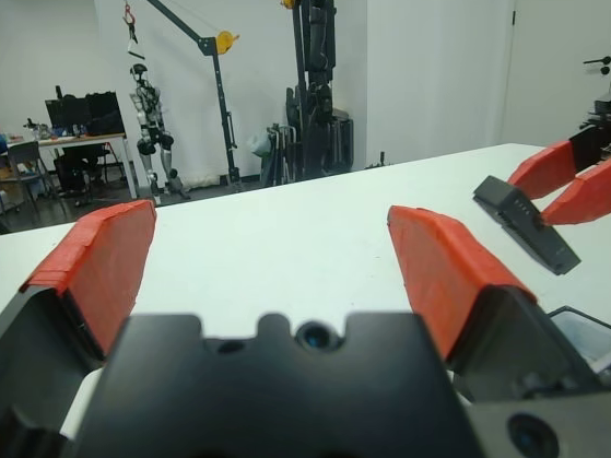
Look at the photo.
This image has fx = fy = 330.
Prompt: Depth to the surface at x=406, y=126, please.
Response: 108.4 in.

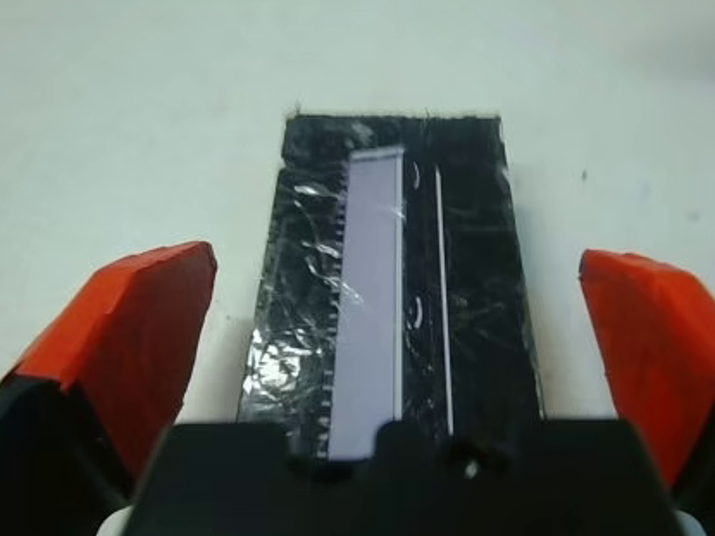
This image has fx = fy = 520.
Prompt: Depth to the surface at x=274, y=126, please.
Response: 7.0 in.

